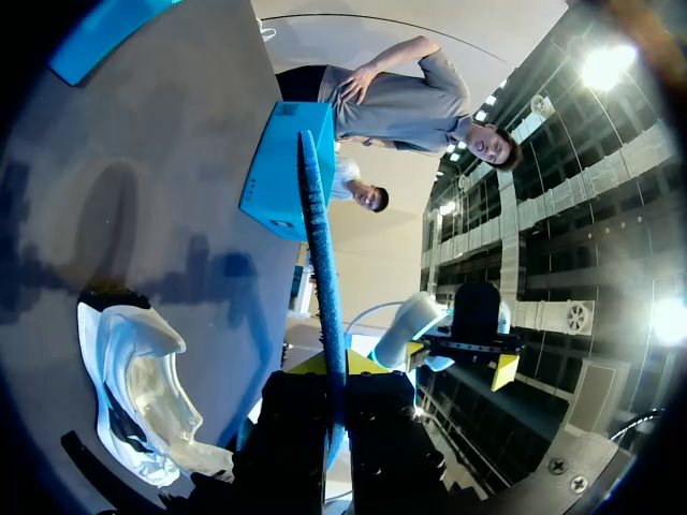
- How far into the scene is the spot at pixel (399, 291), counting from the camera, in cm?
- It's 249.8 cm away.
- In this picture, how far from the camera is the spot at pixel (467, 384), in cm?
- About 382.0 cm.
- Depth of the spot at pixel (258, 367) from the viewer, in cm?
- It's about 71.6 cm away.
